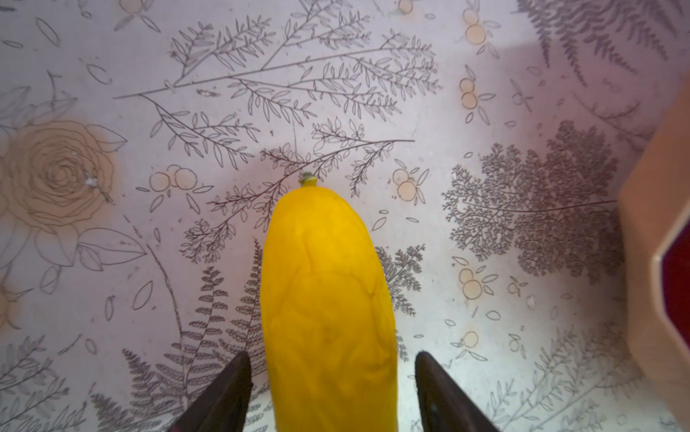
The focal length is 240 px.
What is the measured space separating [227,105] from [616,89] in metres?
0.224

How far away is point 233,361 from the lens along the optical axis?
86 mm

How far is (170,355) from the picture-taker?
10.2cm

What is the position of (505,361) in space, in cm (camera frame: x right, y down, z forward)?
(8.9, 6.8, 12.7)

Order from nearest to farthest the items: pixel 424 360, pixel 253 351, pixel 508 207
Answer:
pixel 424 360 < pixel 253 351 < pixel 508 207

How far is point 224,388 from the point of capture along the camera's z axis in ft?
0.240

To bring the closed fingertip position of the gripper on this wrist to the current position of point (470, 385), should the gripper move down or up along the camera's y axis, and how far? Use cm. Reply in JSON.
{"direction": "down", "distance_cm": 2.6}

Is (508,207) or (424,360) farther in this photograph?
(508,207)

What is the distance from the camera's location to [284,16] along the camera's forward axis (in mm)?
118

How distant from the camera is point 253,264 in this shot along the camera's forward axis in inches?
4.32

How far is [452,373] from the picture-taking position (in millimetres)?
122

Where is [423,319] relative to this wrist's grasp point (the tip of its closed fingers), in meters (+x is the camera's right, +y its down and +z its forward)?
(0.044, -0.006, 0.027)

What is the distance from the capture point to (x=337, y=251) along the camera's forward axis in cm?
7.7

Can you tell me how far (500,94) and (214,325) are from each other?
0.602 ft

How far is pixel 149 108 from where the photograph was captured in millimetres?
106

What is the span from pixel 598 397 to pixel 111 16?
303 millimetres

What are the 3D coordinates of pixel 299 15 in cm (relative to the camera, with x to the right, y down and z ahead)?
(-1.8, -9.6, 11.9)

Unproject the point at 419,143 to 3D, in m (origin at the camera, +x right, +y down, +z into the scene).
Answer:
(0.043, -0.039, 0.126)

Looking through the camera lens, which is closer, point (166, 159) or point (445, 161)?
point (166, 159)

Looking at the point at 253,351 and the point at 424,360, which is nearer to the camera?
the point at 424,360

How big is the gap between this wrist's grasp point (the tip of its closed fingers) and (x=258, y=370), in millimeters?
38

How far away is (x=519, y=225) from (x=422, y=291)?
2.59 inches

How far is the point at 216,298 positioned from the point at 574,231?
19.2cm

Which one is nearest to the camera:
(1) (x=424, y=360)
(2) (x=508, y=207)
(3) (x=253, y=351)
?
(1) (x=424, y=360)

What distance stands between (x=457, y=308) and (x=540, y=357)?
55 millimetres

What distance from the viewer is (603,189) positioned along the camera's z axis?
0.141m

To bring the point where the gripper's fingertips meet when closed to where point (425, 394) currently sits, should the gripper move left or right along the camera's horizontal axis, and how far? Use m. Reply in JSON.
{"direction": "right", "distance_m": 0.032}
